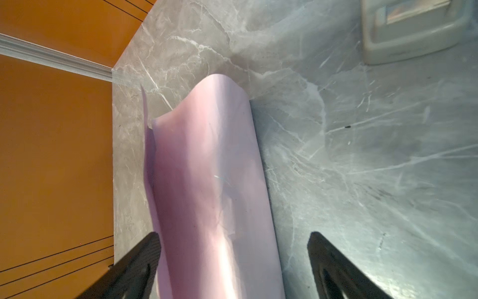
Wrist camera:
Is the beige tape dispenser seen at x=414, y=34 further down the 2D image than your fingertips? no
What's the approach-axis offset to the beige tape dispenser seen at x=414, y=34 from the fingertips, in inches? 2.4
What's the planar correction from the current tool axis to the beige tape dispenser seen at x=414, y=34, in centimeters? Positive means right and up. [11.6, 9.8]
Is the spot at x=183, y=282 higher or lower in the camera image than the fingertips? lower
